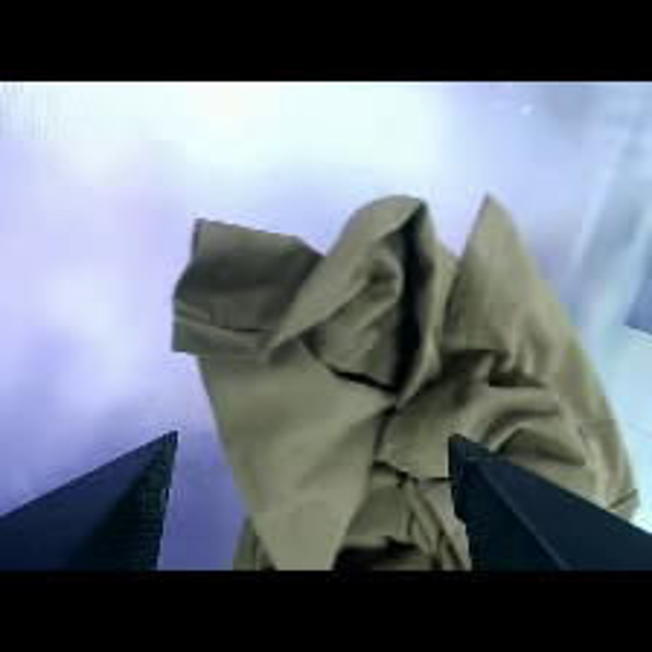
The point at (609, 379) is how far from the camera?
50.1 cm

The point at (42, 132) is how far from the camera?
22.2 cm

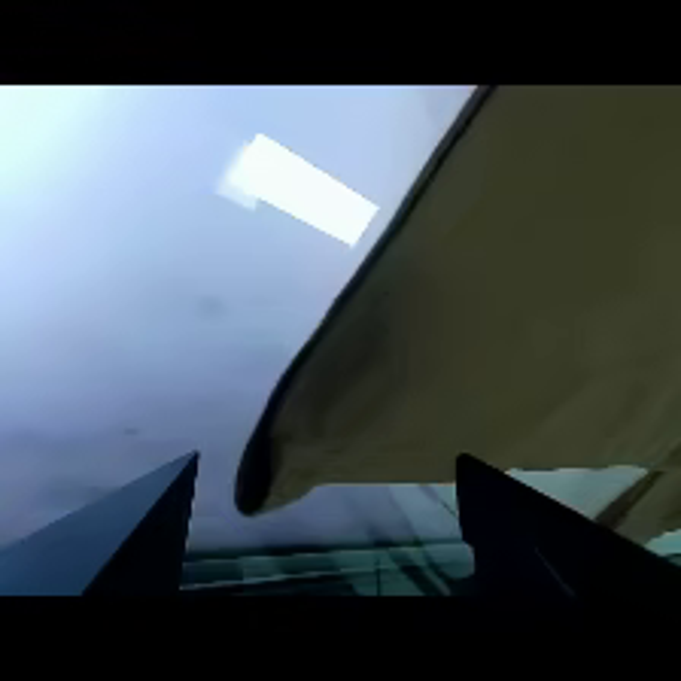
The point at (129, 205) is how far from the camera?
13.2 cm

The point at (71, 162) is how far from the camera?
12.0 cm

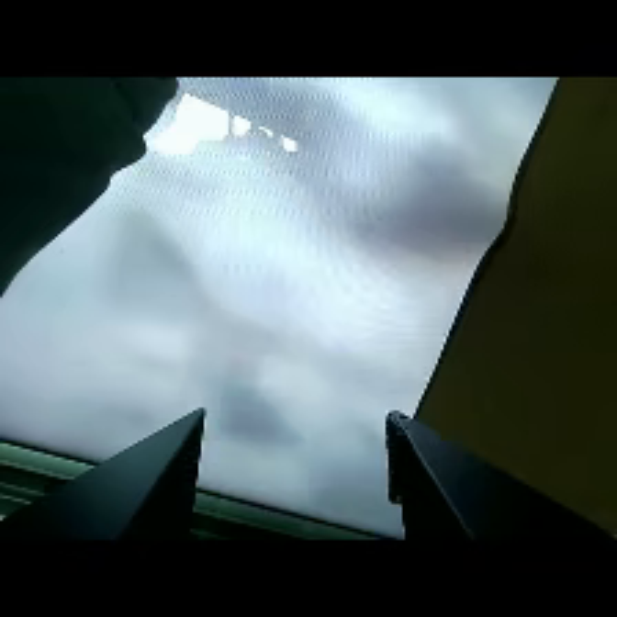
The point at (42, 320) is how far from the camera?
30.5 cm

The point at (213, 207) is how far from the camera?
28.7 cm

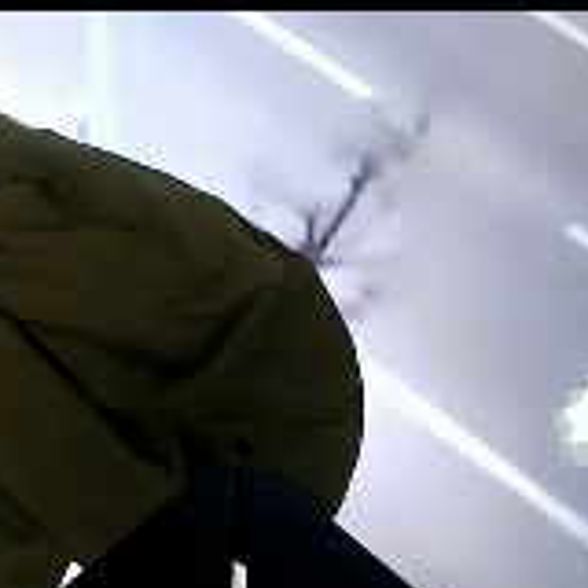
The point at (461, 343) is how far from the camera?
47.4 cm

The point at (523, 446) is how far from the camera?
48.7 cm

